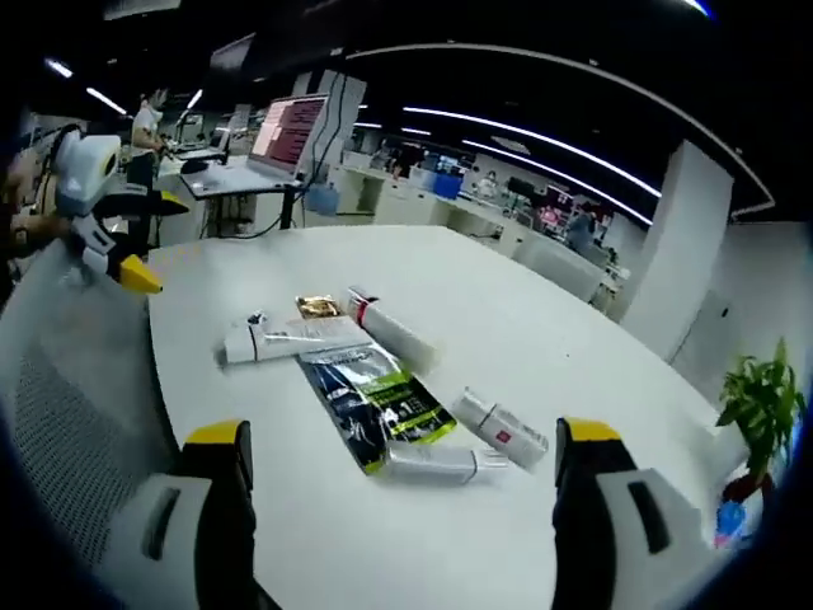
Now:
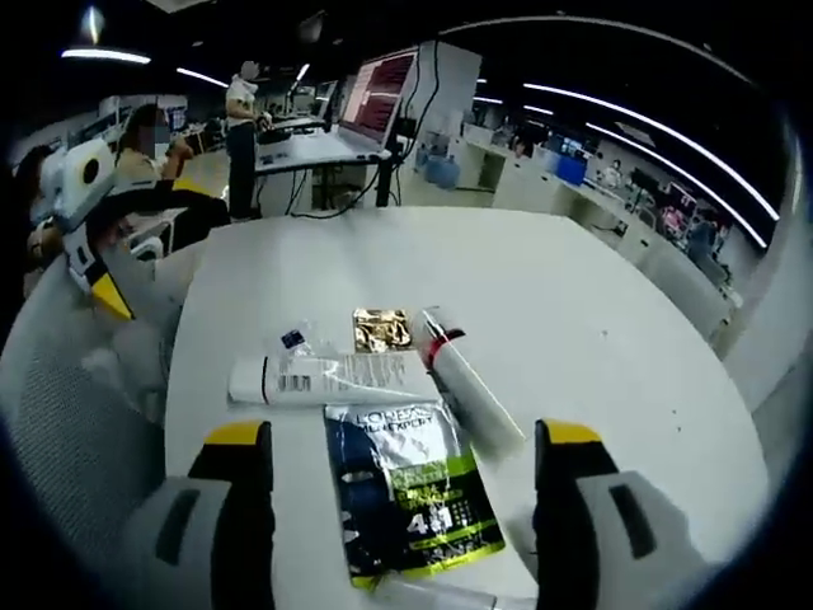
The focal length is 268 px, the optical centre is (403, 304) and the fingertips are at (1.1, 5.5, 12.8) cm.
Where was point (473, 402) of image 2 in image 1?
[398, 339]
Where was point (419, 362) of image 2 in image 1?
[352, 322]
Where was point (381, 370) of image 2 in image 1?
[330, 328]
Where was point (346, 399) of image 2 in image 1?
[312, 348]
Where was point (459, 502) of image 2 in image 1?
[411, 398]
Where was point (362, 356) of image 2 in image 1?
[315, 321]
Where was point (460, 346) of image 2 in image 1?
[379, 306]
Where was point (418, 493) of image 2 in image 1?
[381, 396]
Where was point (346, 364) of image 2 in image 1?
[304, 326]
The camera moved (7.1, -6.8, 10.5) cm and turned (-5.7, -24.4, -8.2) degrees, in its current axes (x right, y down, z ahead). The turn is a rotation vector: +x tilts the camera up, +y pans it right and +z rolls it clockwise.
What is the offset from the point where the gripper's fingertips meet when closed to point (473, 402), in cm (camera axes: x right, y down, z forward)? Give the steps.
In image 1: (398, 339)
Lens distortion: too large to triangulate
Estimated depth ≈ 21.6 cm
Right of the camera ≈ 6.1 cm
Down from the camera ≈ 8.5 cm
From the fingertips = (right, down, depth) - fingertips = (6.1, 8.5, 21.6) - (1.1, 5.5, 12.8) = (5.0, 3.0, 8.8) cm
Between the fingers? no
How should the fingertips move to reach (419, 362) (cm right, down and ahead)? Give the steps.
In image 1: (352, 322)
Lens distortion: small
Corrected for the turn = (352, 322) rotated by (5.7, 24.4, 8.2) degrees = (468, 296)
Shift in y = 296 - 362 = -66 px
Pixels from centre = 296 - 304 = -8 px
Depth = (focal length * move down - pixels from centre * move ahead) / shift = (268 * (-6.8) - (-8) * 10.5) / (-66) = (-1822.4 - (-84)) / (-66) = -1738.4 / (-66) = 26.3 cm
Right of the camera ≈ 1.6 cm
Down from the camera ≈ 5.9 cm
From the fingertips = (right, down, depth) - fingertips = (1.6, 5.9, 26.3) - (1.1, 5.5, 12.8) = (0.5, 0.4, 13.5) cm
Between the fingers? no
